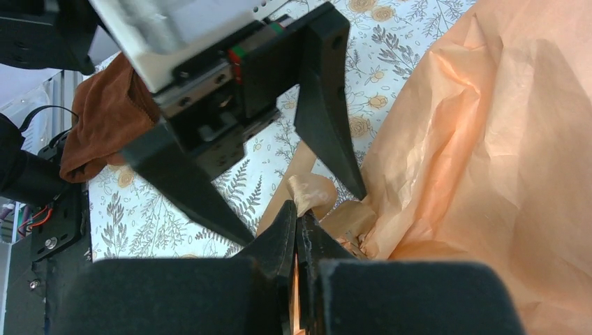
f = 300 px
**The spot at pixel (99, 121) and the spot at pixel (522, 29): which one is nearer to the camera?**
Looking at the spot at pixel (99, 121) and the spot at pixel (522, 29), the camera sits closer to the spot at pixel (522, 29).

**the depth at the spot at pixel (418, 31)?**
Measured from the camera, the spot at pixel (418, 31) is 36.1 centimetres away.

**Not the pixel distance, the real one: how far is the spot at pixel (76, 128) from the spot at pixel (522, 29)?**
A straight line from the spot at pixel (76, 128) to the spot at pixel (522, 29) would be 53.4 centimetres long.

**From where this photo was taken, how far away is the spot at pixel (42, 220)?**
The range from the camera to the spot at pixel (42, 220) is 39.8 centimetres.

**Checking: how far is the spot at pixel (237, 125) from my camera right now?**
The spot at pixel (237, 125) appears at a camera distance of 17.3 centimetres.

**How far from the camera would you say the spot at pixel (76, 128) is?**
Measured from the camera, the spot at pixel (76, 128) is 44.5 centimetres away.

